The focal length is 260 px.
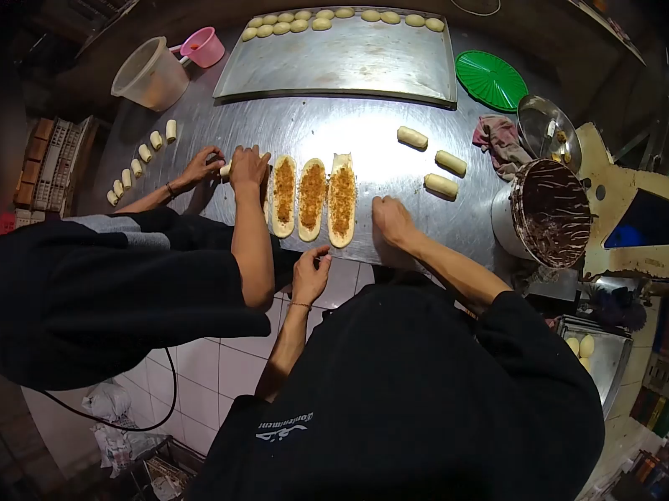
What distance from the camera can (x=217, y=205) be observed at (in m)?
0.643

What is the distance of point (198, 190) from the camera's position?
66.3 centimetres

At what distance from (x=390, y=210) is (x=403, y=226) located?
1.66 inches

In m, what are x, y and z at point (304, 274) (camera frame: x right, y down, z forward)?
(-0.057, 0.046, 0.490)

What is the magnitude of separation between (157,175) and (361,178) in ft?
2.214

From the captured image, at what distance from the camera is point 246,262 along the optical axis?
13.69 inches

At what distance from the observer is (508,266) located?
52.7 cm

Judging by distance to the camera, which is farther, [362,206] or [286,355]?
[362,206]

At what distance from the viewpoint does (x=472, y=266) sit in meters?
0.380

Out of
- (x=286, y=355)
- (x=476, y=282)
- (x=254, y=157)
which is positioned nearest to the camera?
(x=476, y=282)

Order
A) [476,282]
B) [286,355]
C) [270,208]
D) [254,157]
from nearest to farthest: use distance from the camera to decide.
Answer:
[476,282] < [286,355] < [254,157] < [270,208]

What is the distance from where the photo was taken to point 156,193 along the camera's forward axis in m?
0.485

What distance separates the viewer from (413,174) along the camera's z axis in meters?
0.580

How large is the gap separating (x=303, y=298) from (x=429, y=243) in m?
0.253

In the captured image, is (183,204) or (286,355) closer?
(286,355)

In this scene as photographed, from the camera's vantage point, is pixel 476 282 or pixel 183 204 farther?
pixel 183 204

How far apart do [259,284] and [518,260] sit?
58.4 centimetres

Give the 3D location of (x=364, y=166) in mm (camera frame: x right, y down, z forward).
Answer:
(73, -205, 599)

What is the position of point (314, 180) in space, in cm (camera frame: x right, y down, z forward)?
(-4.8, -16.8, 60.4)

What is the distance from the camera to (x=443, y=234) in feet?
1.844

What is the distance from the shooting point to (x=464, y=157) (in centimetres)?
56.2

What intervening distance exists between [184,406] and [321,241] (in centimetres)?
194.8

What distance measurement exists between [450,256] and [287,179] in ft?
1.360
